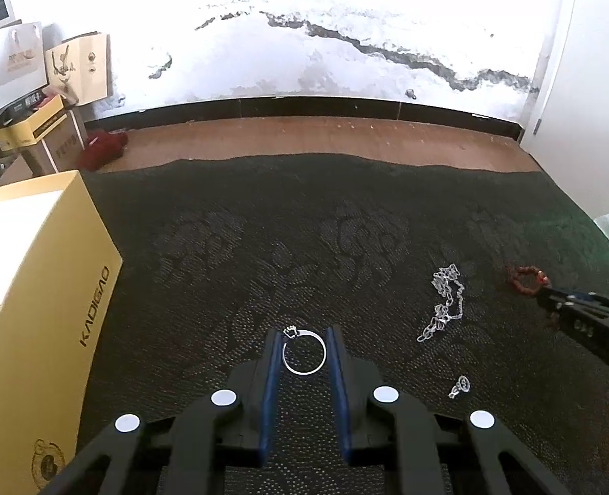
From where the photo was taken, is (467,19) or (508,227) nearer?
(508,227)

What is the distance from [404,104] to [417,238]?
4.595 feet

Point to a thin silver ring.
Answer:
(304,352)

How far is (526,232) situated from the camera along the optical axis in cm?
32.3

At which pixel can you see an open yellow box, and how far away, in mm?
(42, 295), 148 mm

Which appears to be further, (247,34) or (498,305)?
(247,34)

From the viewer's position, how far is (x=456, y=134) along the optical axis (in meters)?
1.476

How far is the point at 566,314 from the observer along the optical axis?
0.458 ft

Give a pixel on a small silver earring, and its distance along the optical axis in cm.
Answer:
[460, 386], 20.2 cm

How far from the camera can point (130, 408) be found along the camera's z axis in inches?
7.13

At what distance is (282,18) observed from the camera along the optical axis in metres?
1.119

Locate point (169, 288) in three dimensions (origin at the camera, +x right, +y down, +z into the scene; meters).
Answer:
(-0.118, 0.035, 0.255)

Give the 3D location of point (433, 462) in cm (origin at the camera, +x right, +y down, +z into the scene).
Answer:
(2.9, 4.8, 5.4)

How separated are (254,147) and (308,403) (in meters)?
1.227

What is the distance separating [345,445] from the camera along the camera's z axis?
6.9 centimetres

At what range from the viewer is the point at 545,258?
0.295 meters

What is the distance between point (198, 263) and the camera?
0.275 metres

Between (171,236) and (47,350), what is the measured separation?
6.84 inches

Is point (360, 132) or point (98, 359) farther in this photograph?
point (360, 132)

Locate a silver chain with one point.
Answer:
(448, 307)

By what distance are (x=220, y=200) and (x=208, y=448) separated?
0.300m
